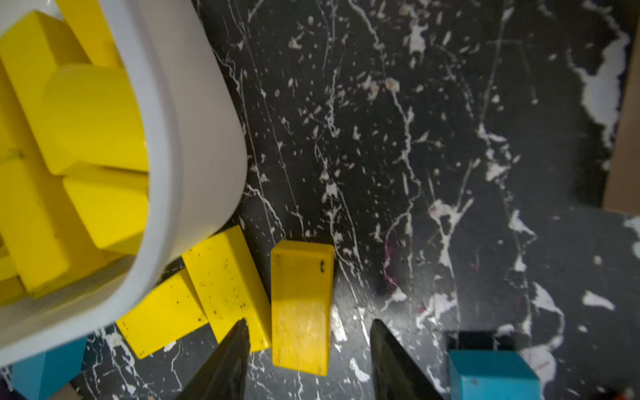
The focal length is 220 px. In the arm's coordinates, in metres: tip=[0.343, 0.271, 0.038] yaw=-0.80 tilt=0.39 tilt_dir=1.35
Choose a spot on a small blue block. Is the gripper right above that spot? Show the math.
Small blue block: pixel (487, 374)
Where the gripper would land: (317, 314)
Gap right in the picture ≈ 0.074 m
Gap up in the picture ≈ -0.017 m
Picture right, in the arm's axes = (cos(yaw), sin(yaw)) = (cos(-0.80), sin(-0.80)) = (0.697, -0.717)
Picture up, in the arm's axes = (-sin(yaw), cos(yaw)) = (0.717, 0.697)
Move = gap right × picture right + gap up × picture up = 0.074 × (0.697, -0.717) + (-0.017) × (0.717, 0.697) = (0.039, -0.065) m
Target = tip + move = (0.343, 0.271) + (0.039, -0.065) = (0.382, 0.206) m
Length of the move = √(0.039² + (-0.065)²) = 0.076 m
Lined up (within 0.02 m)? 0.076 ≥ 0.02, so no
